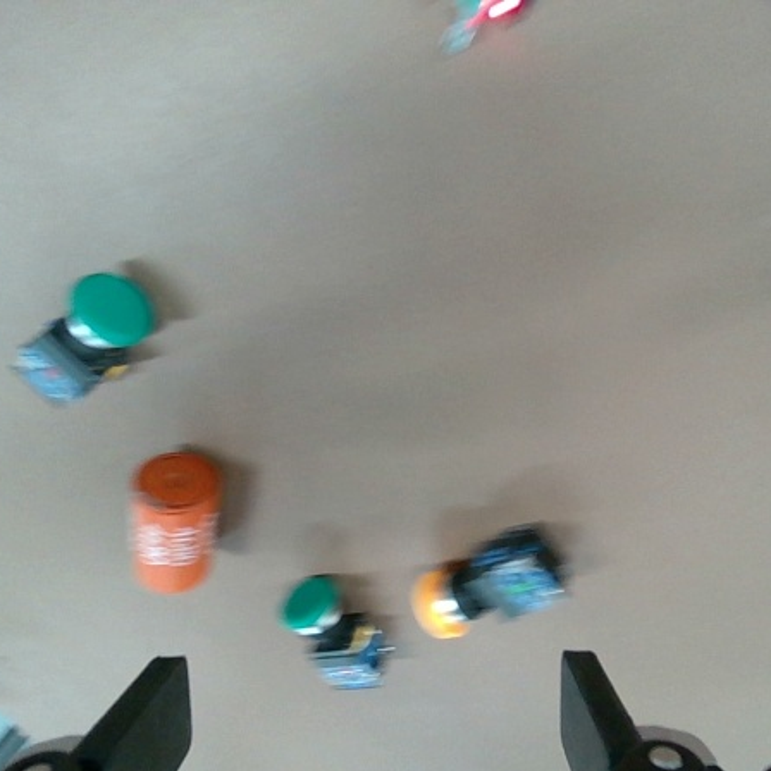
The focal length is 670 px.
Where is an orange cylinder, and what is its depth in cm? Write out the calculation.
Position in the image: (174, 522)
Edges: (131, 522), (217, 522)
Span in the image = 217 - 131 = 86 px
True span ≈ 4.7 cm
Depth = focal length × true span / span in the image = 670 × 4.7 / 86 = 36.6 cm
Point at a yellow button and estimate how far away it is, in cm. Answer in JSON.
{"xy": [487, 580], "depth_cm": 34.6}
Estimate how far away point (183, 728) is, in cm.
14.6
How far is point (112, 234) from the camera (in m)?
0.318
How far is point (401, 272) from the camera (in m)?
0.290
